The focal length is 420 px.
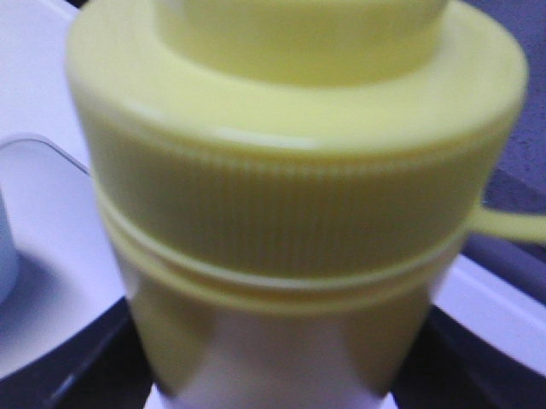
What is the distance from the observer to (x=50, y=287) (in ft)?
0.760

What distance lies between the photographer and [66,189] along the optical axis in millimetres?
272

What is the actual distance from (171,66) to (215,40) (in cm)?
1.2

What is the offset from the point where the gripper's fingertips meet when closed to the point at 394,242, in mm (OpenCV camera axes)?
(20, -23, -37)

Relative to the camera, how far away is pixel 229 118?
7.0 centimetres

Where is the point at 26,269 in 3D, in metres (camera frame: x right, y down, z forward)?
(-0.135, 0.041, 0.235)

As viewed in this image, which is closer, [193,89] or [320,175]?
[320,175]

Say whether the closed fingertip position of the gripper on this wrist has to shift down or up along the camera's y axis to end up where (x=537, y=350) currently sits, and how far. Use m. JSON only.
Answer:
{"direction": "down", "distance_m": 0.085}

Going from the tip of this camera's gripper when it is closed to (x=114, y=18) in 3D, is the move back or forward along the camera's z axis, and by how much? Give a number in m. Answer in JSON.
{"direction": "forward", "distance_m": 0.021}

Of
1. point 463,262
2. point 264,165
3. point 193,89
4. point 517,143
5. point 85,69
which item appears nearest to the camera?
point 264,165

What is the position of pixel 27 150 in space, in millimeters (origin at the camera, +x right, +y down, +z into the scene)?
(-162, -30, 284)

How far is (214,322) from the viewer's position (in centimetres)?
6.4

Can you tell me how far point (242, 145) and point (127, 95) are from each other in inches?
1.74

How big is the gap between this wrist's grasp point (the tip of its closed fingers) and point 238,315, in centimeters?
5.9

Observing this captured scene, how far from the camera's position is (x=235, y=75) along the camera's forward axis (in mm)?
85

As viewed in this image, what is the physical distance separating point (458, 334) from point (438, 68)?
0.336 feet

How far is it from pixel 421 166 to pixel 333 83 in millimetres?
26

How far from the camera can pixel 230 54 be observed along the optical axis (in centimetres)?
8.6

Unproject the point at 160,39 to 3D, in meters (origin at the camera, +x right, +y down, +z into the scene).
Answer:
(-0.027, -0.039, 0.105)

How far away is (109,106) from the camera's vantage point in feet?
0.308

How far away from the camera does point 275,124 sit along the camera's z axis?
71mm

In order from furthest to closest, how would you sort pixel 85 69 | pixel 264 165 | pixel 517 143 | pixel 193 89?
pixel 517 143, pixel 85 69, pixel 193 89, pixel 264 165

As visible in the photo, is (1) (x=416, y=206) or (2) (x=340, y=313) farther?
(1) (x=416, y=206)

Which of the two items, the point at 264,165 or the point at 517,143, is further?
the point at 517,143

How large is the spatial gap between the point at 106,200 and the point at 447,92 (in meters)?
0.099

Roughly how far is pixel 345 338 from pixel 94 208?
23.5 cm

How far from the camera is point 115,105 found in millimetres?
91
